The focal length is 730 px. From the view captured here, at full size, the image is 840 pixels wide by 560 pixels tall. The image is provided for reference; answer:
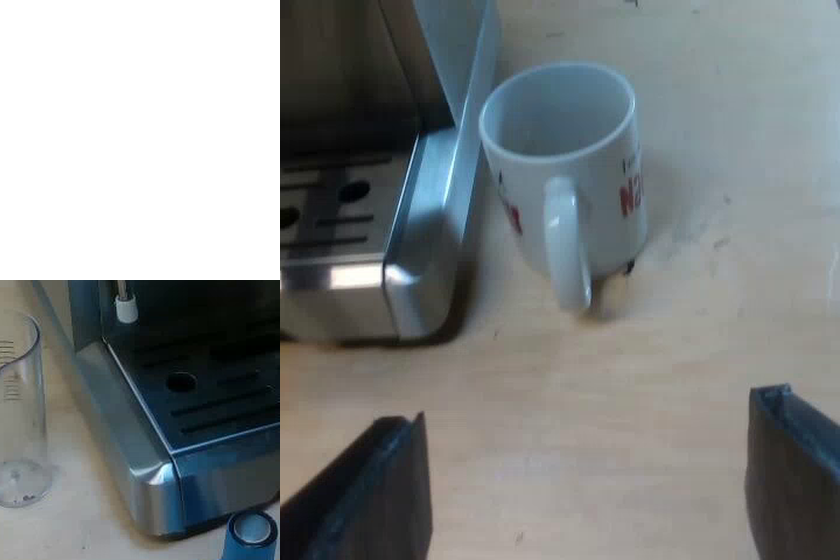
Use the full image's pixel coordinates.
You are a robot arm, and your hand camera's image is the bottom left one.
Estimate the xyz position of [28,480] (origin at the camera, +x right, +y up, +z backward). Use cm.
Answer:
(-6.7, -3.6, -44.2)

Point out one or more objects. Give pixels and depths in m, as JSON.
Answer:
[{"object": "espresso machine", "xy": [265, 333], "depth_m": 0.485}]

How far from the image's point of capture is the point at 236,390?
44.2cm

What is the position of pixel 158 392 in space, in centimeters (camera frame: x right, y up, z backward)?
(1.1, 1.7, -44.0)

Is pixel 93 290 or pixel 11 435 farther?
pixel 93 290

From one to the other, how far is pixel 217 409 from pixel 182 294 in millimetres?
90

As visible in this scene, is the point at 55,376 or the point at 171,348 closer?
the point at 171,348

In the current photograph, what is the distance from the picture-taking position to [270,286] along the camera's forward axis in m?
0.501

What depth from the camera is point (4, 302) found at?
1.995 ft

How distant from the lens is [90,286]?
453mm

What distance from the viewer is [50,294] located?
510mm

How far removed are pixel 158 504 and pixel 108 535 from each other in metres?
0.049

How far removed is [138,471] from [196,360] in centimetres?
9.9

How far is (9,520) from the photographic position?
0.442 meters

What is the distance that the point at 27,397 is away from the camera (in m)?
0.395

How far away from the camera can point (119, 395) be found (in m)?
0.441

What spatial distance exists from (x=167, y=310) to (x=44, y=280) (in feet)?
0.311

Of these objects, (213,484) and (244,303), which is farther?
(244,303)
